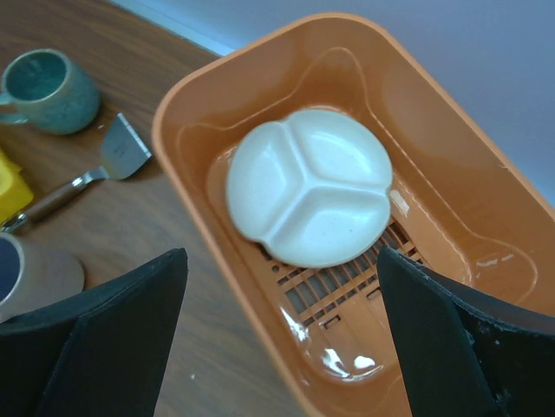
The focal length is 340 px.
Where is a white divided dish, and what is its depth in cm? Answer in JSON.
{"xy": [310, 174], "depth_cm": 43.4}
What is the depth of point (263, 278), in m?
0.430
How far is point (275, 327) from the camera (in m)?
0.367
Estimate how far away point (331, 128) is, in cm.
45.5
